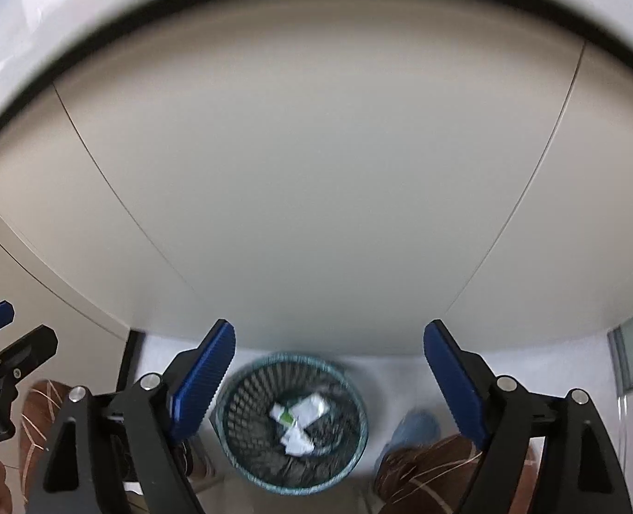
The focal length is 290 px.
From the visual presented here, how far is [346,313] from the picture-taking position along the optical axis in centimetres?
42.5

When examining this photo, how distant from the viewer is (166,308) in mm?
514

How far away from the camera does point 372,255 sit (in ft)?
0.947

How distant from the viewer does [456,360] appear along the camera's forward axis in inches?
3.28

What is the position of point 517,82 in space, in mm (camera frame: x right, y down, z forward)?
(120, -106, 116)

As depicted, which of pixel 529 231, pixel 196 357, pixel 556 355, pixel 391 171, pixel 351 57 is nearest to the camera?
pixel 196 357

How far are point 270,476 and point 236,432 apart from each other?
11.5 cm

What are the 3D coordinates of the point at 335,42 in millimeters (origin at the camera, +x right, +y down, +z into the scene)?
(8, -115, 121)

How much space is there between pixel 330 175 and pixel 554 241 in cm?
25.5

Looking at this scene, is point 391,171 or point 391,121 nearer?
point 391,121

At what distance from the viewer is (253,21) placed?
11.2 centimetres

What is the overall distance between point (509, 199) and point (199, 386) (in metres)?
0.250

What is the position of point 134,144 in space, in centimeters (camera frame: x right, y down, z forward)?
(-15.0, -9.0, 18.6)

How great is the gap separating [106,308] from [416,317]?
752mm

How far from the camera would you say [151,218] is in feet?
0.877

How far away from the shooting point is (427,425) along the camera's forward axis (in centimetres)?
57.7

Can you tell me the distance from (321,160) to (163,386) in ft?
0.561

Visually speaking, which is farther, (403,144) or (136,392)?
(403,144)

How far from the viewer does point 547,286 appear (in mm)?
317

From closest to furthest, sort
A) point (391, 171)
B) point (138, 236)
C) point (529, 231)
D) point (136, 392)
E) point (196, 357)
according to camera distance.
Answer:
point (136, 392) → point (196, 357) → point (391, 171) → point (529, 231) → point (138, 236)

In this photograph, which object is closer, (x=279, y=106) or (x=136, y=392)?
(x=136, y=392)

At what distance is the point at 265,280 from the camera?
358 mm

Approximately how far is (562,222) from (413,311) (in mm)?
252
